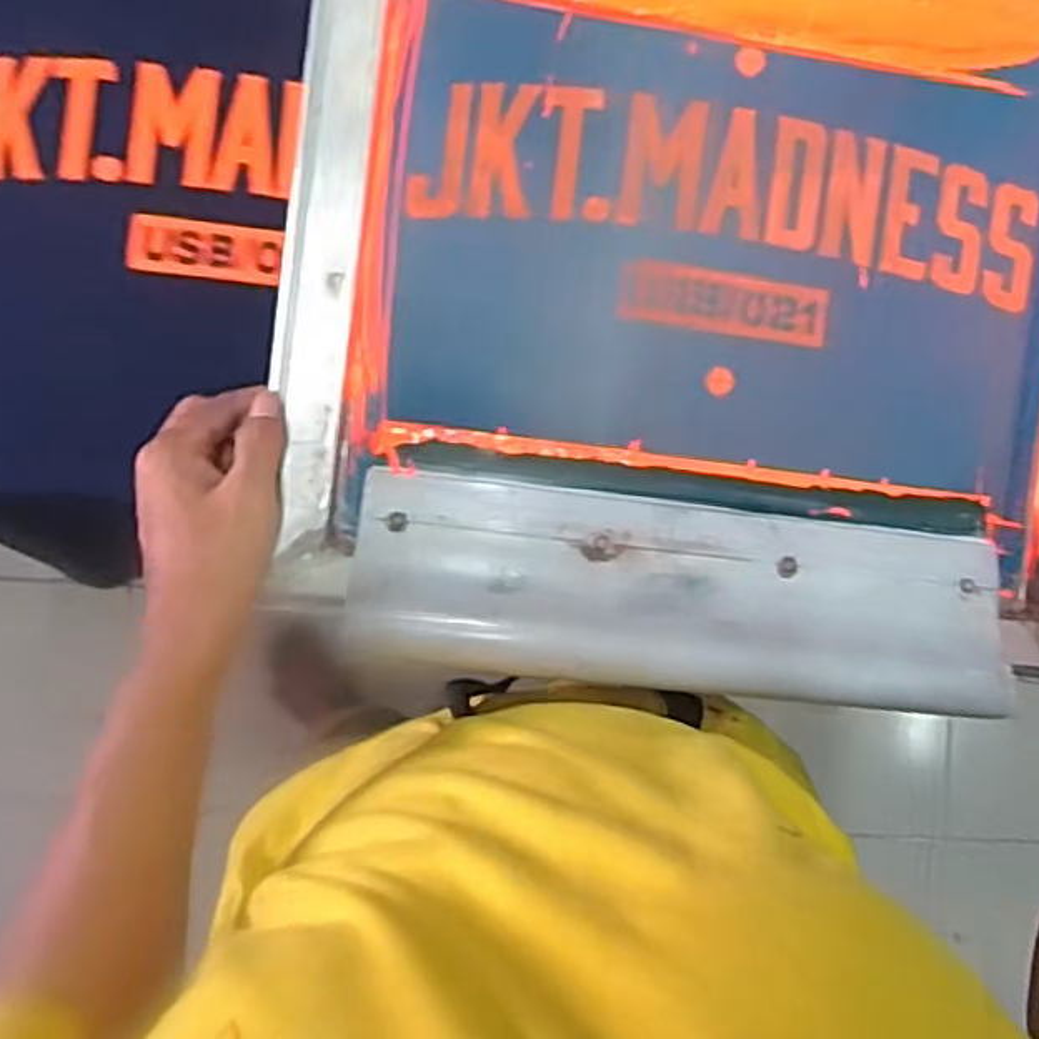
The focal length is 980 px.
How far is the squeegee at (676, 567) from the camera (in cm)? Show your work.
Opposite edges: (352, 550), (1000, 630)
True size ≈ 34.9 cm
Apparent size = √((1000 − 352)² + (630 − 550)²) = 653 px
Depth = focal length × true size ÷ apparent size = 980 × 34.9 ÷ 653 = 52.4 cm
